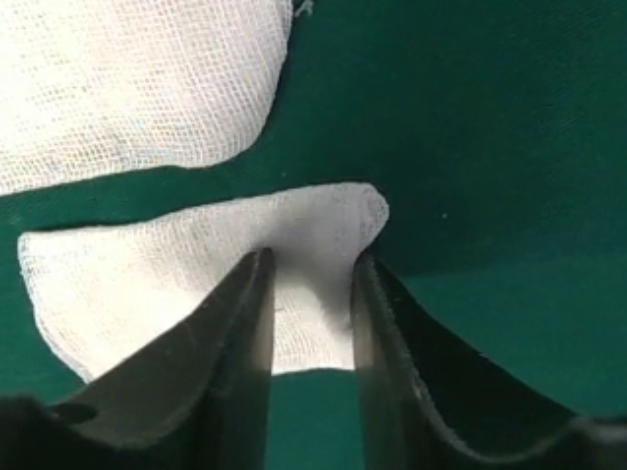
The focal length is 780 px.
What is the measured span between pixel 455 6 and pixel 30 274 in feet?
0.32

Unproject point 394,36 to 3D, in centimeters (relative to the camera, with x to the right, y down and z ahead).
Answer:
(1.2, -3.1, 11.8)

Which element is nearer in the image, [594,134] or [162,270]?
[594,134]

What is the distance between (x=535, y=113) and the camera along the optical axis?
0.13m

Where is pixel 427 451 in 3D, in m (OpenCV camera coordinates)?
(0.010, 0.019, 0.069)

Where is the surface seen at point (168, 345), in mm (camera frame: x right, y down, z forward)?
(-18, 14, 100)

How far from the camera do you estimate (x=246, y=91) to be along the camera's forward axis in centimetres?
12.3

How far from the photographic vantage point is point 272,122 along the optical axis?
0.424ft

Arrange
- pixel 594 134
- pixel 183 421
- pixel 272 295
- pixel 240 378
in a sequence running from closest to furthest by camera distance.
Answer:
1. pixel 183 421
2. pixel 240 378
3. pixel 594 134
4. pixel 272 295

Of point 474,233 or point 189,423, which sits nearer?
point 189,423

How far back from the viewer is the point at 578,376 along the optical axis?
170 mm

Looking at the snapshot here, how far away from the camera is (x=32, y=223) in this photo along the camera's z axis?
0.14m

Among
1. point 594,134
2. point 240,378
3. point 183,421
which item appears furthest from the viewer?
point 594,134

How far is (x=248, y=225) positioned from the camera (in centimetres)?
14.4

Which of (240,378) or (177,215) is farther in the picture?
(177,215)

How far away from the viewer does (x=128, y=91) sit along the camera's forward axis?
125mm

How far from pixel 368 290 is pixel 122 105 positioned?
51 mm

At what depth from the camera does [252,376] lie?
12.3 cm

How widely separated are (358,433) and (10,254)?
0.09 metres

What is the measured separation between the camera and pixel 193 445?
0.07 metres

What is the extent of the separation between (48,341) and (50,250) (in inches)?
1.08
